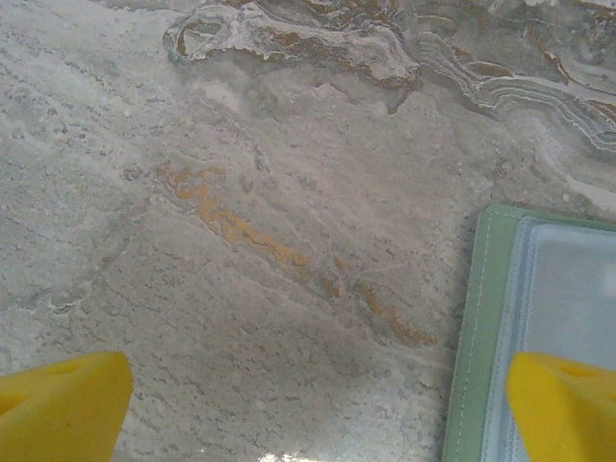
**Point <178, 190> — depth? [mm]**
Point <178, 190> sits about 150 millimeters away.

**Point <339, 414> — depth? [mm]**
Point <339, 414> sits about 137 millimeters away.

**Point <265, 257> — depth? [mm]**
Point <265, 257> sits about 145 millimeters away.

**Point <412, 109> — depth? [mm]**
Point <412, 109> sits about 148 millimeters away.

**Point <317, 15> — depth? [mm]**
Point <317, 15> sits about 155 millimeters away.

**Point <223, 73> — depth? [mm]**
Point <223, 73> sits about 154 millimeters away.

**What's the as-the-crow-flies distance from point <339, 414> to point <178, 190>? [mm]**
approx 105 millimeters

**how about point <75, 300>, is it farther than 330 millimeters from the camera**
no

